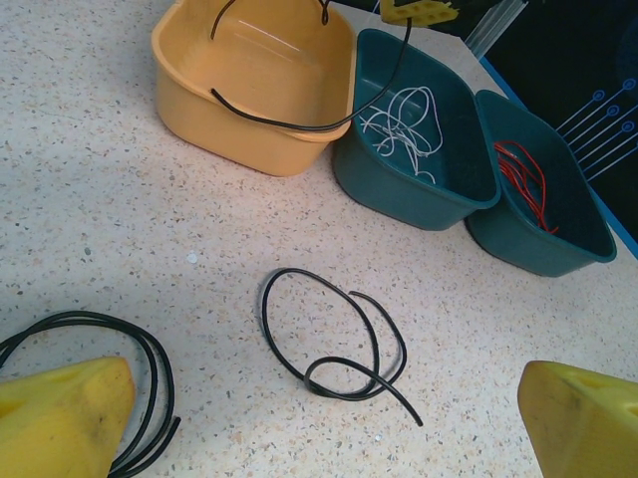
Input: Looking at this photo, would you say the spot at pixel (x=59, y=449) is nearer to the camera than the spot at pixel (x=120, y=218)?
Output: Yep
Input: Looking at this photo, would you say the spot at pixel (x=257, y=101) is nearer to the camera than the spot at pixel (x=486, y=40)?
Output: Yep
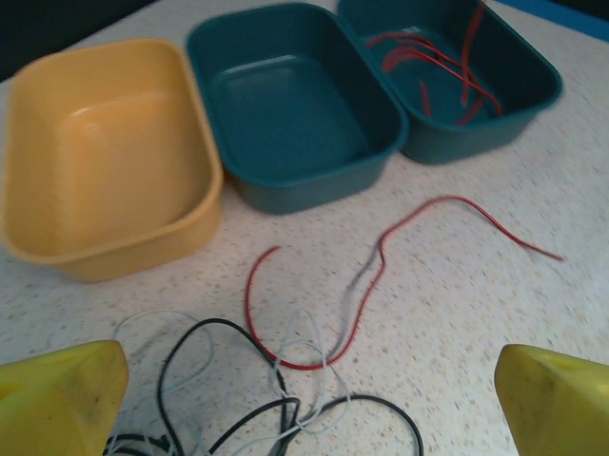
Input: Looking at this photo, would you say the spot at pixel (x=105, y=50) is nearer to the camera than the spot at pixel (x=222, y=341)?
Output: Nope
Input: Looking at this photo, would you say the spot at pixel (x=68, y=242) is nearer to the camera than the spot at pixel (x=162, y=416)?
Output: Nope
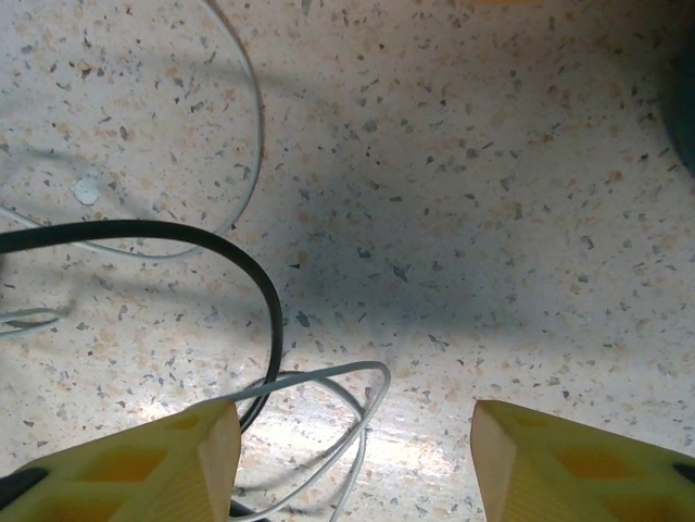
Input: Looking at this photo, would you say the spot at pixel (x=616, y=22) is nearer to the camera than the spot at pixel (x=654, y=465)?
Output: Nope
